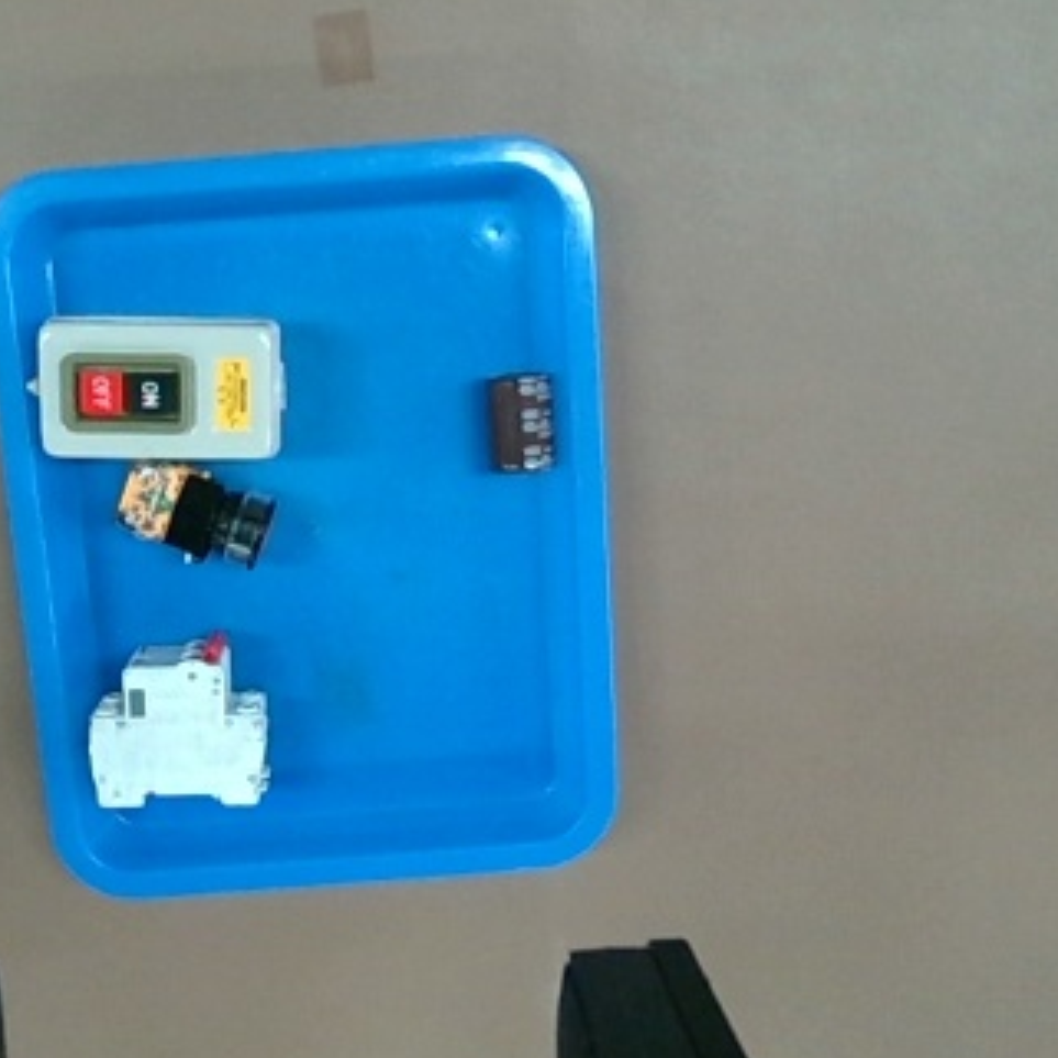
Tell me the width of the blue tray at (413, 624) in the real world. 26.4 cm
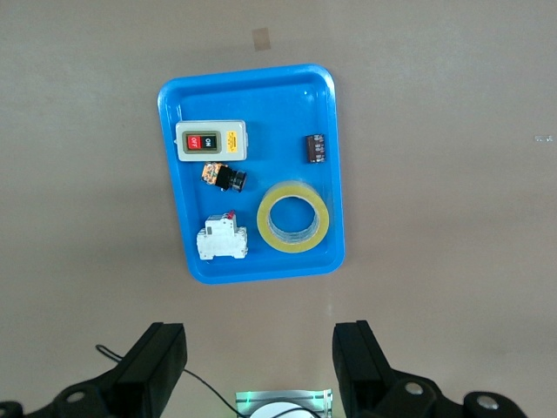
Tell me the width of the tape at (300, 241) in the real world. 11.1 cm
